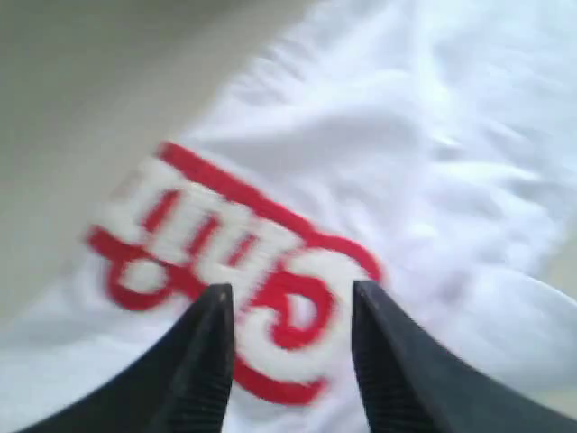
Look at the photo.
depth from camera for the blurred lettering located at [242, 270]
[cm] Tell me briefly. 24.7 cm, roughly.
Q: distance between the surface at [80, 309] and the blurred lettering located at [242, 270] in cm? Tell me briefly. It comes to 9.0 cm.
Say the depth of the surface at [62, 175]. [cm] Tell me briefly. Looks like 27.3 cm.
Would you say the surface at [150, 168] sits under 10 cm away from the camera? no
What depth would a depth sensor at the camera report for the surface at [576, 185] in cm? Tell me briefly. Estimated at 26.4 cm.
